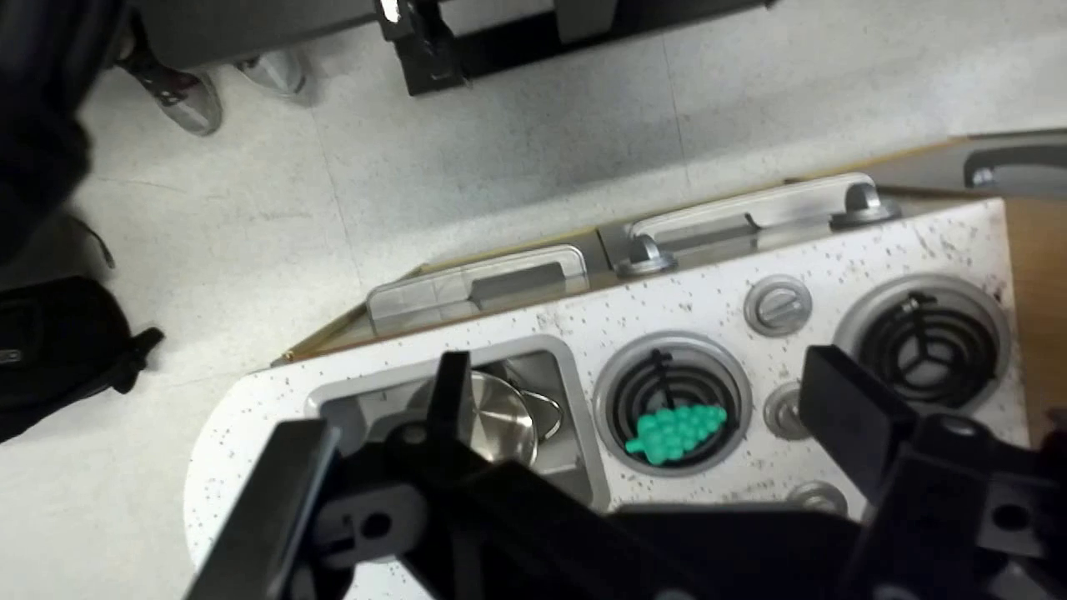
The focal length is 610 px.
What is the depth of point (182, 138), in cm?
112.5
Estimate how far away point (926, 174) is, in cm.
75.6
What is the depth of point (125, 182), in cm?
115.2
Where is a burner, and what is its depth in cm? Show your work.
Location: (672, 372)
Endpoints: (598, 404), (749, 404)
Size in the image = 749 − 598 = 151 px
True size ≈ 13.1 cm
Depth = focal length × true size / size in the image = 610 × 13.1 / 151 = 52.9 cm
